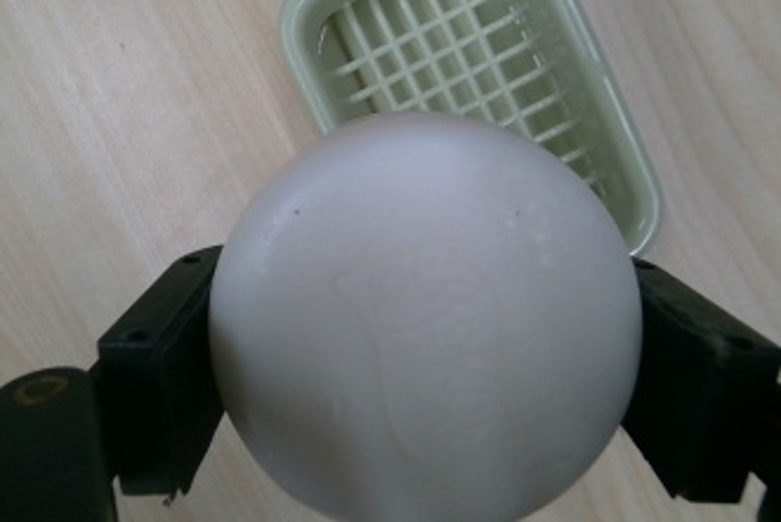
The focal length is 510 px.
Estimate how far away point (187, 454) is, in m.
0.074
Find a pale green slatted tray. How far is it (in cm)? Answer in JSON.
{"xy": [423, 31], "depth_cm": 16.8}
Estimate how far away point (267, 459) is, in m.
0.076
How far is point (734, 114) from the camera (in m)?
0.179
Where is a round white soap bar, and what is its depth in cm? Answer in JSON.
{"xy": [425, 303], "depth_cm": 6.7}
